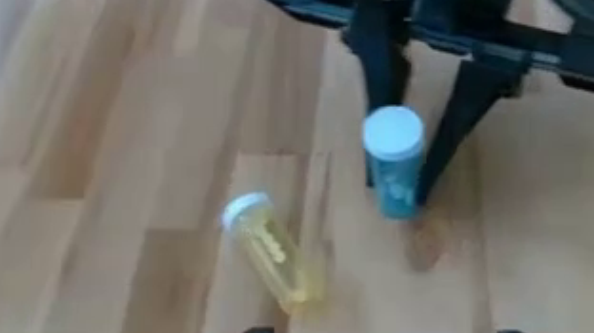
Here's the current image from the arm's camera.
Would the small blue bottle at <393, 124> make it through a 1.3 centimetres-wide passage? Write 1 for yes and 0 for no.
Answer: 0
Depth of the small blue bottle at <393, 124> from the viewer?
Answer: Roughly 276 millimetres.
